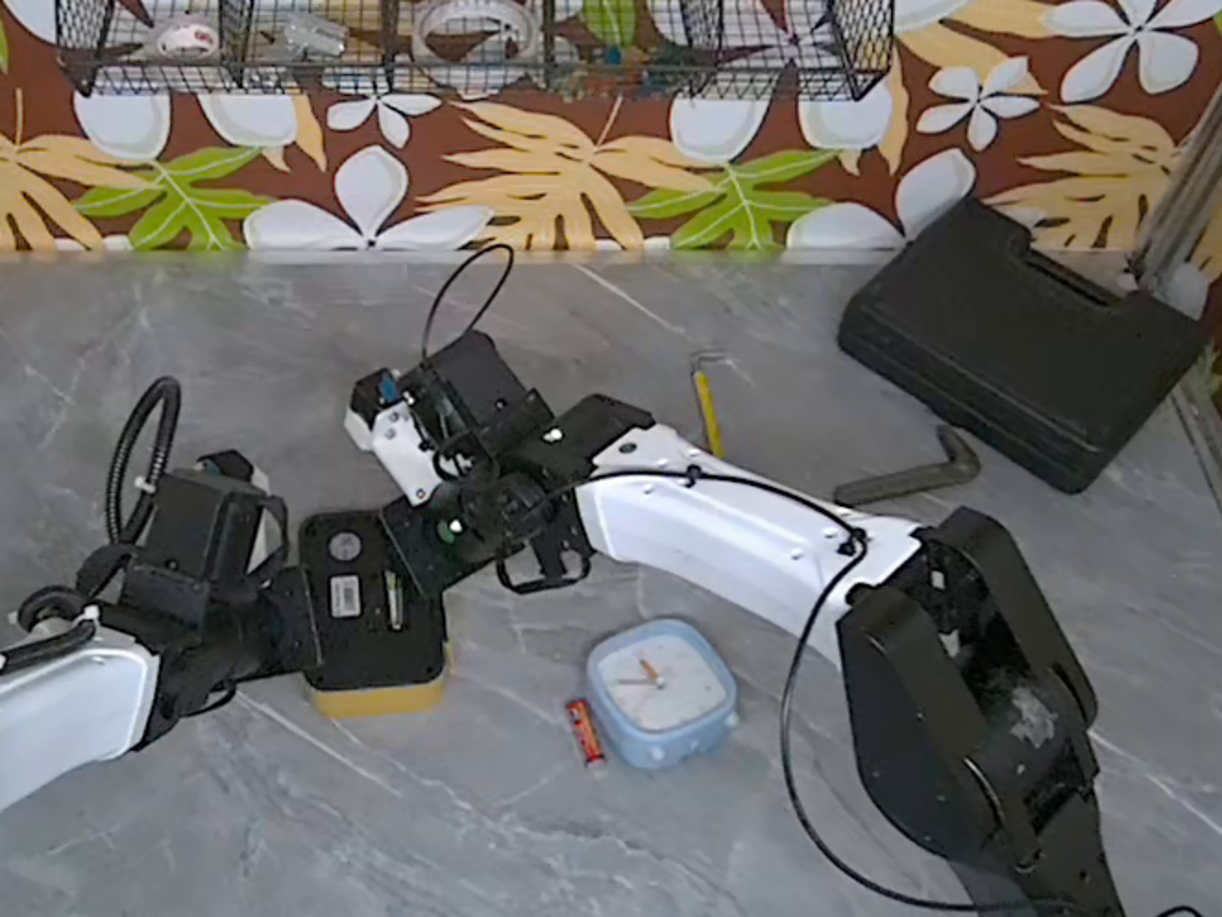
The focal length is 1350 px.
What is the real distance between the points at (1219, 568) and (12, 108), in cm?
103.5
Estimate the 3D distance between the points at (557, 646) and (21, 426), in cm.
47.3
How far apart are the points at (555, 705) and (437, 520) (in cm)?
19.1
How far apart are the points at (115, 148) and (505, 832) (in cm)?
66.1
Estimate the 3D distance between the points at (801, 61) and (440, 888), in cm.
69.9
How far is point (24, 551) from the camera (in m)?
1.035
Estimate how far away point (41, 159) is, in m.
1.187
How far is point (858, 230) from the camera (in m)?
1.250
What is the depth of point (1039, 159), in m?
1.178
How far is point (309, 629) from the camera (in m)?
0.852
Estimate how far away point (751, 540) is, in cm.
63.3
